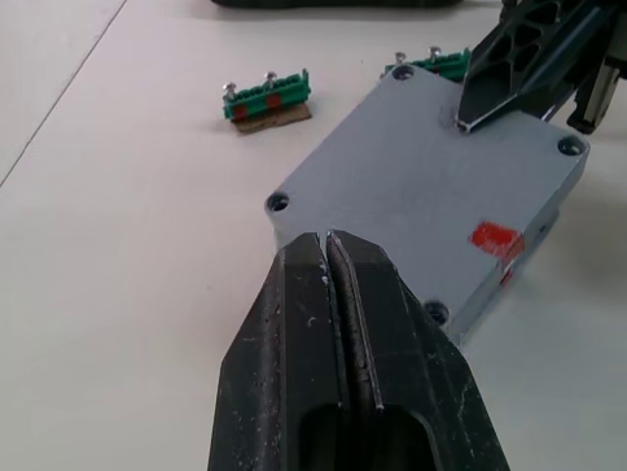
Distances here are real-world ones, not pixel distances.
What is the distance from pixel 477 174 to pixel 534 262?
76mm

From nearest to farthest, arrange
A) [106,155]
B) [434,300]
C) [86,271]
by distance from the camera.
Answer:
[434,300] → [86,271] → [106,155]

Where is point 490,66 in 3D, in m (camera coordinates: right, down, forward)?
(0.058, -0.056, 0.171)

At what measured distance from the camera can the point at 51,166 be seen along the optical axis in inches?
10.12

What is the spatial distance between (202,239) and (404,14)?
0.205 m

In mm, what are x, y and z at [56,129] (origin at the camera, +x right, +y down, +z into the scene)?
(-144, -60, 274)

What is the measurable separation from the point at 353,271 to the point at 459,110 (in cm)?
11.1

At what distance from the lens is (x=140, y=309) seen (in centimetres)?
20.8

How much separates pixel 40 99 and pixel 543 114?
26.9 cm

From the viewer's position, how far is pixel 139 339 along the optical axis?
200mm

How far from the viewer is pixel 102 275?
0.714ft

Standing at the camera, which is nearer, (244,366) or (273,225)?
(244,366)

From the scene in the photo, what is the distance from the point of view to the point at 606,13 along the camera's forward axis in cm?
17.7

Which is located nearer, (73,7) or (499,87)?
(499,87)

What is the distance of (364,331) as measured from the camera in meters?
0.067

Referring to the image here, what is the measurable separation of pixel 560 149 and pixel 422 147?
0.134ft

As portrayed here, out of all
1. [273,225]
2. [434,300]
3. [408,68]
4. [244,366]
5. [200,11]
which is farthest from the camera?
[200,11]

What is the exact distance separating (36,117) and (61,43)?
7.5 cm

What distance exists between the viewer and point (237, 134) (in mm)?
264

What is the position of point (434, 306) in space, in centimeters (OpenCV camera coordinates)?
(3.2, 1.9, 14.1)

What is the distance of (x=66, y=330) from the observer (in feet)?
0.665

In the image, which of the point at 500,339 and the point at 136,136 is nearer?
the point at 500,339

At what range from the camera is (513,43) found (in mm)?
172
